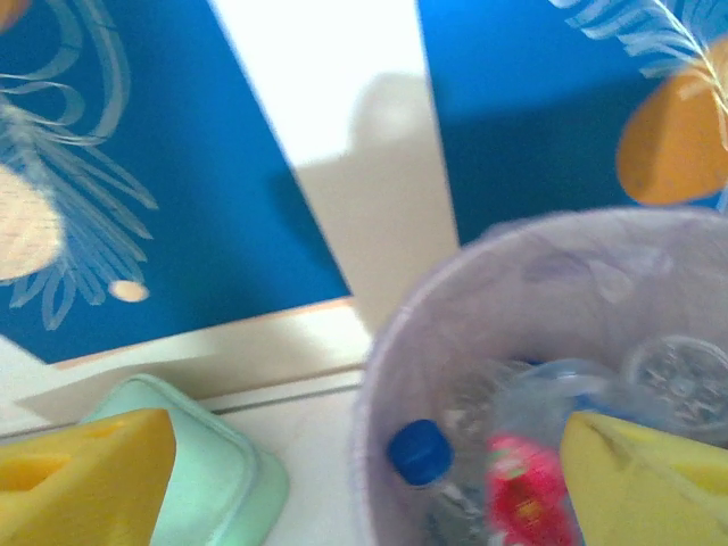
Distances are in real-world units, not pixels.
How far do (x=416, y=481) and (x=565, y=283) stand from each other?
0.548ft

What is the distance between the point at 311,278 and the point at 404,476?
275 mm

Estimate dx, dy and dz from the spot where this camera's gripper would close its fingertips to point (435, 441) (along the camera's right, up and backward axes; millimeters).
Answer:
(37, -55, -140)

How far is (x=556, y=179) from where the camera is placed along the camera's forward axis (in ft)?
1.298

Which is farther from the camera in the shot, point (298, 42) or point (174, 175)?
point (174, 175)

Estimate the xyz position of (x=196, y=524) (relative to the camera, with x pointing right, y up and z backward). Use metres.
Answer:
(-0.158, -0.240, -0.422)

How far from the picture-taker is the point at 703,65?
12.86 inches

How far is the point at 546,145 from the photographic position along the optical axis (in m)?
0.369

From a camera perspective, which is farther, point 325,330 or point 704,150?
point 325,330

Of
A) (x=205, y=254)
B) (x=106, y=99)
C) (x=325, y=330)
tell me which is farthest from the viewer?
(x=325, y=330)

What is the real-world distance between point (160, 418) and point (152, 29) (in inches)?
11.53

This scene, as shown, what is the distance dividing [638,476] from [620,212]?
228mm

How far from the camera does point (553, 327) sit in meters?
0.333

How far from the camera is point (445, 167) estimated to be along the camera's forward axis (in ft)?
1.252

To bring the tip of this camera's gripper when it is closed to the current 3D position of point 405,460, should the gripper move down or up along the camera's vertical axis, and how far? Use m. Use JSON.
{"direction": "down", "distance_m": 0.063}

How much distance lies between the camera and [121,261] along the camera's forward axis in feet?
1.452

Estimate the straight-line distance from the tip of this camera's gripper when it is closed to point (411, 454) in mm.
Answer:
152

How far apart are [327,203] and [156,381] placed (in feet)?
1.102

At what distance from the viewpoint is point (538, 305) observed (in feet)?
1.041

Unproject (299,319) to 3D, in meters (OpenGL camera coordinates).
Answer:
(-0.073, -0.054, -0.524)

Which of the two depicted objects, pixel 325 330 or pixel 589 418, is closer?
pixel 589 418

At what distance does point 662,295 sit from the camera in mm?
283

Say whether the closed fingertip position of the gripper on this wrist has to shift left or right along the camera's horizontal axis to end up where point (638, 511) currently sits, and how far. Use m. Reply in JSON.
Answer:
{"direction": "right", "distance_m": 0.042}

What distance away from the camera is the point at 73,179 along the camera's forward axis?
371 millimetres

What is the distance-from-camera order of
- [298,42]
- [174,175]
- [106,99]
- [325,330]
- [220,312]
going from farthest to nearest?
[325,330]
[220,312]
[174,175]
[106,99]
[298,42]

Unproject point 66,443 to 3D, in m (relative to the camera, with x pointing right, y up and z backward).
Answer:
(-0.050, -0.029, -0.075)

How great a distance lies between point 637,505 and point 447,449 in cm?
17.4
